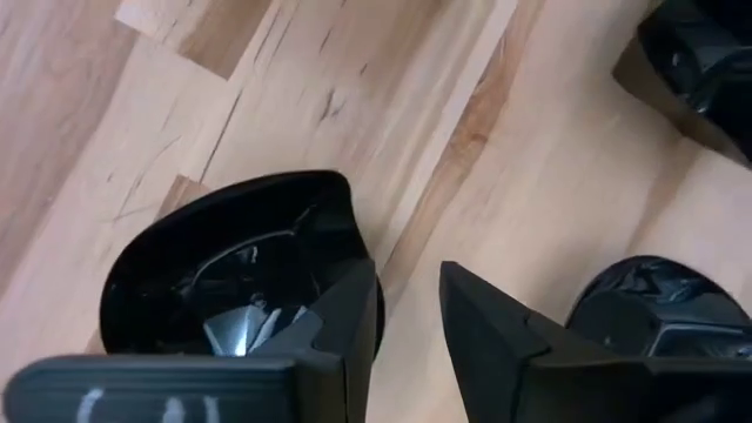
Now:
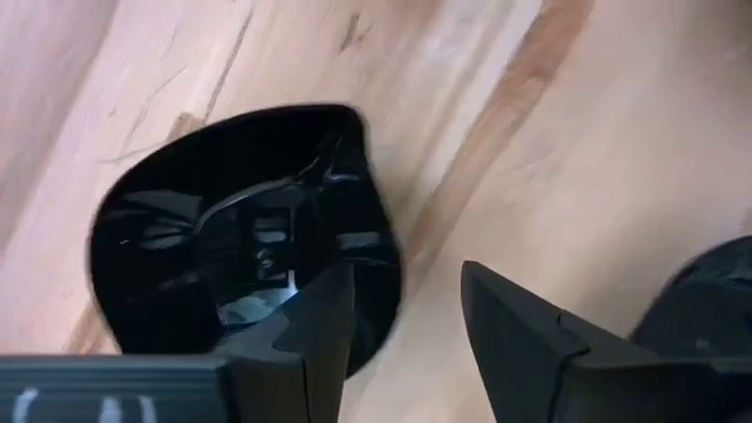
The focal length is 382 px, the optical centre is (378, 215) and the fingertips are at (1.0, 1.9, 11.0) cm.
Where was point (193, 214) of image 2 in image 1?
[196, 264]
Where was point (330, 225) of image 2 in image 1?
[316, 267]
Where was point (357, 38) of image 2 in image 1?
[334, 110]
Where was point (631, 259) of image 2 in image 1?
[553, 279]
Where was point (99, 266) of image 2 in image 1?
[109, 313]
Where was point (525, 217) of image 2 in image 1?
[472, 252]
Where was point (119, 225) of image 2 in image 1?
[132, 280]
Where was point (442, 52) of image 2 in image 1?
[403, 120]
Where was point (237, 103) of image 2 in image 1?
[231, 167]
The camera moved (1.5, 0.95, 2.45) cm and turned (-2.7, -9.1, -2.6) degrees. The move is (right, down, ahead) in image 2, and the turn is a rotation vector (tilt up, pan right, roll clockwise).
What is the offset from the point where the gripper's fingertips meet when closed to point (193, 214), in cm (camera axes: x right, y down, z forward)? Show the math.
Match in image 1: (196, 264)
Lens distortion: small
Corrected for the turn = (196, 264) rotated by (2.7, 9.1, 2.6) degrees = (265, 237)
Disparity in x = 265 − 193 = 72 px
Pixels from centre = 265 − 378 = -113 px
Depth = (focal length × move right − pixels from centre × move ahead) ÷ disparity = (382 × 1.5 − (-113) × 2.45) ÷ 72 = (573 − (-276.85)) ÷ 72 = 849.85 ÷ 72 = 11.8 cm
Right of the camera = (x − centre x) × depth ÷ focal length = (193 − 378) × 11.8 ÷ 382 = -5.7 cm
Down from the camera = (y − centre y) × depth ÷ focal length = (214 − 215) × 11.8 ÷ 382 = 0.0 cm
From the fingertips = (right, down, depth) − fingertips = (-5.7, 0.0, 11.8) − (1.0, 1.9, 11.0) = (-6.7, -1.9, 0.8) cm
Between the fingers? no
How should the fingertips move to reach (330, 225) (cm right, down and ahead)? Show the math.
Match in image 1: (316, 267)
Lens distortion: small
Corrected for the turn = (316, 267) rotated by (2.7, 9.1, 2.6) degrees = (376, 247)
Disparity in x = 376 − 330 = 46 px
Pixels from centre = 376 − 378 = -2 px
Depth = (focal length × move right − pixels from centre × move ahead) ÷ disparity = (382 × 1.5 − (-2) × 2.45) ÷ 46 = (573 − (-4.9)) ÷ 46 = 577.9 ÷ 46 = 12.6 cm
Right of the camera = (x − centre x) × depth ÷ focal length = (330 − 378) × 12.6 ÷ 382 = -1.6 cm
Down from the camera = (y − centre y) × depth ÷ focal length = (225 − 215) × 12.6 ÷ 382 = 0.3 cm
From the fingertips = (right, down, depth) − fingertips = (-1.6, 0.3, 12.6) − (1.0, 1.9, 11.0) = (-2.6, -1.6, 1.6) cm
Between the fingers? no
